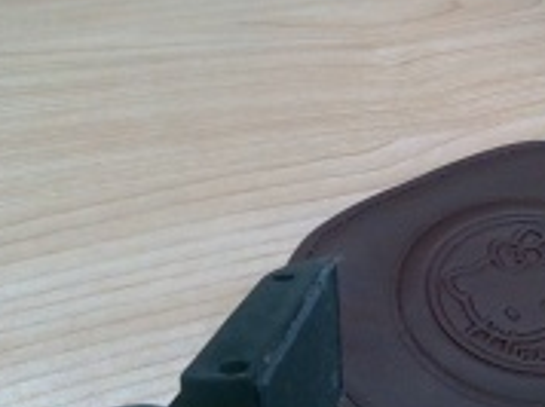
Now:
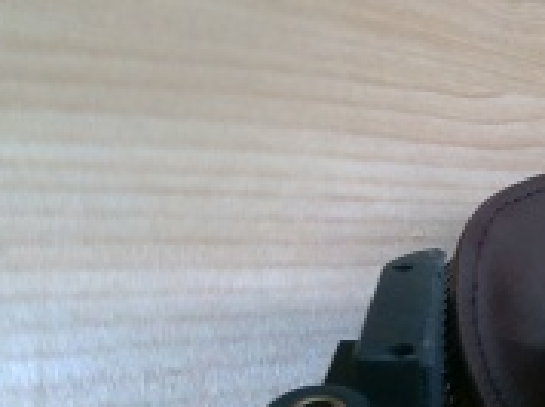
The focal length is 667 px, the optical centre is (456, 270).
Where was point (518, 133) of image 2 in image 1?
[406, 168]
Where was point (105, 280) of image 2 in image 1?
[76, 356]
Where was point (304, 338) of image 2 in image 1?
hidden
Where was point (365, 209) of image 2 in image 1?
[269, 262]
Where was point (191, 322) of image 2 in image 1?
[135, 371]
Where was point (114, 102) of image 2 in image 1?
[80, 239]
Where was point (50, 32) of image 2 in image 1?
[35, 205]
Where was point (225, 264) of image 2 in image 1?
[160, 327]
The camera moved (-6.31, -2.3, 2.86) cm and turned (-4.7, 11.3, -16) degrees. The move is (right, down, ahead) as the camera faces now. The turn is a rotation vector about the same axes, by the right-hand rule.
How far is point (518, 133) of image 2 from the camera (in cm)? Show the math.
In image 1: (406, 168)
Lens distortion: small
Without the rotation = (406, 168) rotated by (4.7, -11.3, 16) degrees = (310, 78)
Shift in x = 310 - 518 = -208 px
Pixels from centre = 310 - 456 = -146 px
Depth = (focal length · move right - pixels from centre · move ahead) / shift = (667 · (-6.31) - (-146) · 2.86) / (-208) = (-4208.77 - (-417.56)) / (-208) = -3791.21 / (-208) = 18.2 cm
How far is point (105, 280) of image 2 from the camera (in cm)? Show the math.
In image 1: (76, 356)
Lens distortion: small
Without the rotation = (76, 356) rotated by (4.7, -11.3, 16) degrees = (-124, 166)
Shift in x = -124 - 105 = -229 px
Pixels from centre = -124 - 456 = -580 px
Depth = (focal length · move right - pixels from centre · move ahead) / shift = (667 · (-6.31) - (-580) · 2.86) / (-229) = (-4208.77 - (-1658.8)) / (-229) = -2549.97 / (-229) = 11.1 cm
